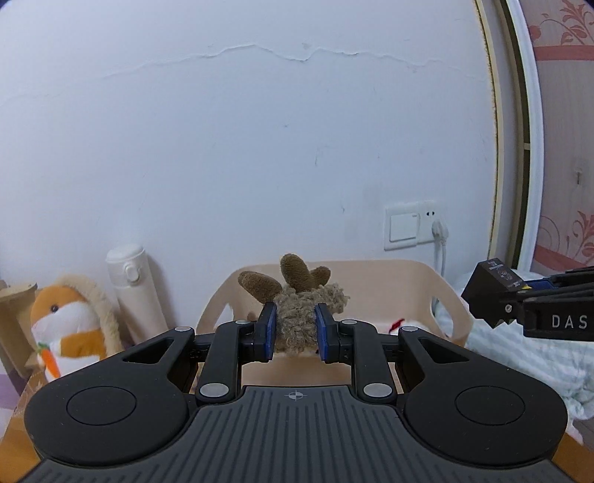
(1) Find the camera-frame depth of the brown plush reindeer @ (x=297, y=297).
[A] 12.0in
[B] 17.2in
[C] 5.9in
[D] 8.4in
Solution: [C] 5.9in
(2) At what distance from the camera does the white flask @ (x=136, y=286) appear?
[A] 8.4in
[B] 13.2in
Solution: [B] 13.2in
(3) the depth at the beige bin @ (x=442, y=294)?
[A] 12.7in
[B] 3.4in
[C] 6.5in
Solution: [A] 12.7in
